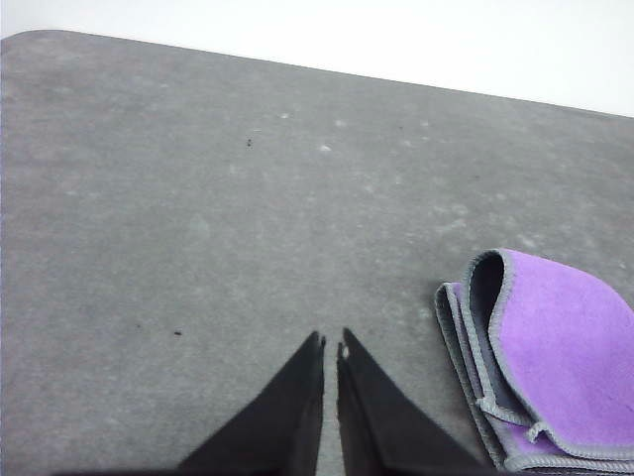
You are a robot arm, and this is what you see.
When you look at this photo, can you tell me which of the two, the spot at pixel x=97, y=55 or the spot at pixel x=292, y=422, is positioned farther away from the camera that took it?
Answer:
The spot at pixel x=97, y=55.
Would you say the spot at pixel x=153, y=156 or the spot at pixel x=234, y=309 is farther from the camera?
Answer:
The spot at pixel x=153, y=156.
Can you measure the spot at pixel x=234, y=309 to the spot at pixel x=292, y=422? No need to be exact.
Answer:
Roughly 20 cm.
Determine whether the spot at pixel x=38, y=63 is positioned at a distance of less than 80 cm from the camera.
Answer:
Yep.
